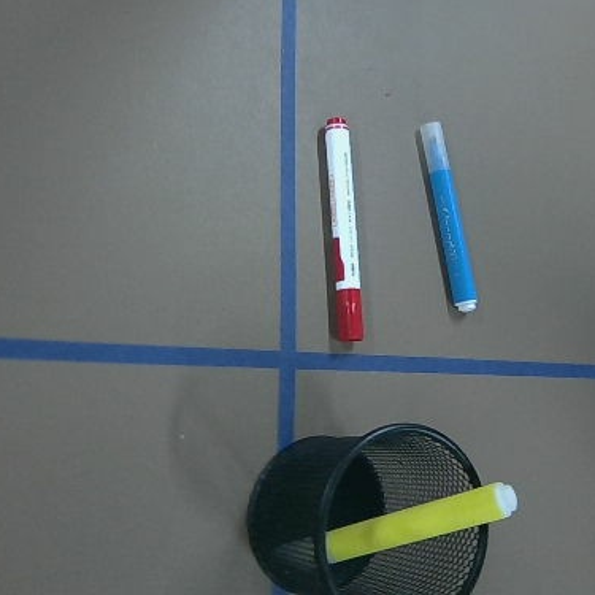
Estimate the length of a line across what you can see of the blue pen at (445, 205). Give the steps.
Actual size ≈ 13.4 cm
Edges: (429, 122), (467, 312)
Apparent size = √((467 − 429)² + (312 − 122)²) = 194 px
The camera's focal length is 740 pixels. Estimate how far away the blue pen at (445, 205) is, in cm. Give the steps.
Depth = focal length × actual size ÷ apparent size = 740 × 13.4 ÷ 194 = 51.1 cm
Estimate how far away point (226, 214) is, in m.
0.431
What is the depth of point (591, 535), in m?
0.498
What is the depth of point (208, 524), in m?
0.380
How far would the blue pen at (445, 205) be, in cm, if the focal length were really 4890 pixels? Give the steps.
Depth = focal length × actual size ÷ apparent size = 4890 × 13.4 ÷ 194 = 337.8 cm
